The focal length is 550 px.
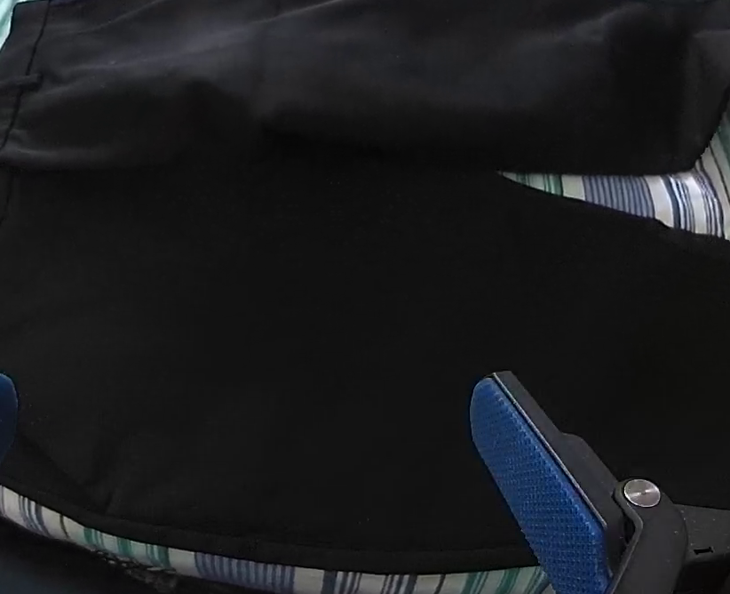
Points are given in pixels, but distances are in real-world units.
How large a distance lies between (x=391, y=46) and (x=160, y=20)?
0.17 meters

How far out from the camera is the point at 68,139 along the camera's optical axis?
287 millimetres

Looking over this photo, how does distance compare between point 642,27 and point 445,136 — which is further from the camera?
point 642,27

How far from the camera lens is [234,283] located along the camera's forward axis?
278mm

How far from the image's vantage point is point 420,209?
293mm

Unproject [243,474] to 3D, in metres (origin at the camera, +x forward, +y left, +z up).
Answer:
(0.255, 0.055, -0.088)

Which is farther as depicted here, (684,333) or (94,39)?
(94,39)

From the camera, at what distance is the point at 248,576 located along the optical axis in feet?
0.85

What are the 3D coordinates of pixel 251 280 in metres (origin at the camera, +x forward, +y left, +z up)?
(0.279, 0.058, 0.008)

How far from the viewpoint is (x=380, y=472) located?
0.854 feet

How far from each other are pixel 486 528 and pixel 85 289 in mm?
248

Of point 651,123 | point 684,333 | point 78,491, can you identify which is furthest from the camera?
point 651,123

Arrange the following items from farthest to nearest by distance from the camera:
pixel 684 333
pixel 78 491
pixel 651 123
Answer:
pixel 651 123
pixel 684 333
pixel 78 491

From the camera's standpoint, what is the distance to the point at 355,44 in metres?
0.31

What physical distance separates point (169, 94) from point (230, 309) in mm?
124

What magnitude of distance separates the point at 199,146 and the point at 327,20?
0.12 meters

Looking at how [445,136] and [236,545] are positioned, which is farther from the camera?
[445,136]

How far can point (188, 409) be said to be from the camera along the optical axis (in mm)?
261

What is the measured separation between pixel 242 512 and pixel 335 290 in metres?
0.12

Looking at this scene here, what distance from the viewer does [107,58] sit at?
321mm

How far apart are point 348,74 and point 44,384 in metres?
0.24

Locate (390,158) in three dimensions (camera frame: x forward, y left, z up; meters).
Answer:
(0.298, -0.015, 0.075)

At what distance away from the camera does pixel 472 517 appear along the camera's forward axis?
258 millimetres
